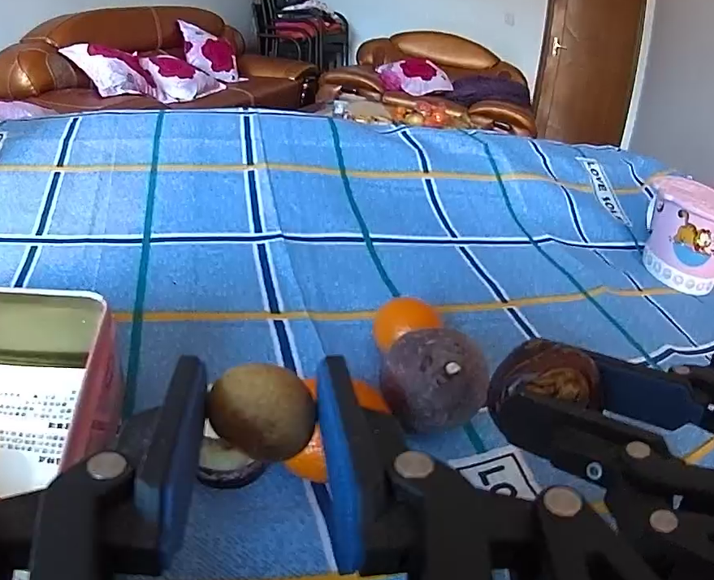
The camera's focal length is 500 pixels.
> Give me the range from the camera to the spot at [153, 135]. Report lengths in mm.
373
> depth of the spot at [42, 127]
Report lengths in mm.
346
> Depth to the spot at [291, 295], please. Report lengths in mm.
293
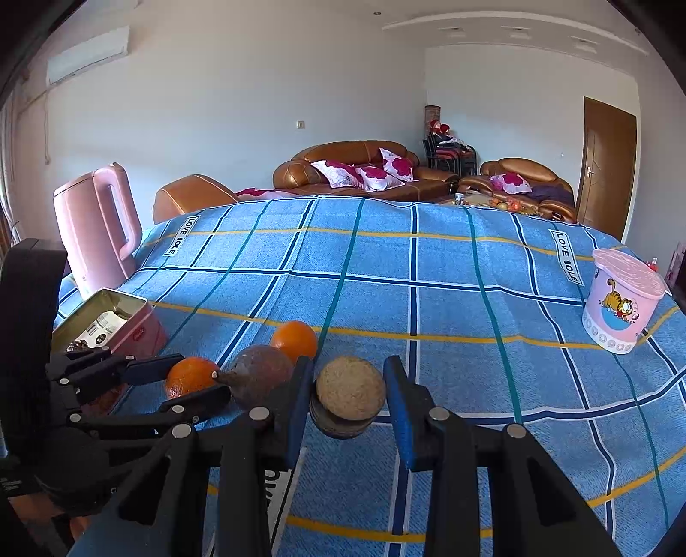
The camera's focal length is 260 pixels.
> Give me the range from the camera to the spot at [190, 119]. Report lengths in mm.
1573
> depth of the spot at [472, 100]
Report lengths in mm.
2845
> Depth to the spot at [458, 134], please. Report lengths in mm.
3297
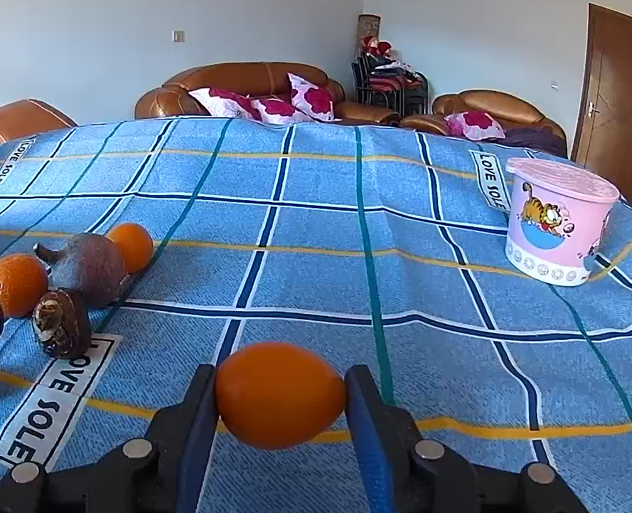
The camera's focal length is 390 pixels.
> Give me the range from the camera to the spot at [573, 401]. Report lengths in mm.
161
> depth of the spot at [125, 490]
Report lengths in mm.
57
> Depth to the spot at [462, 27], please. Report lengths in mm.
3360
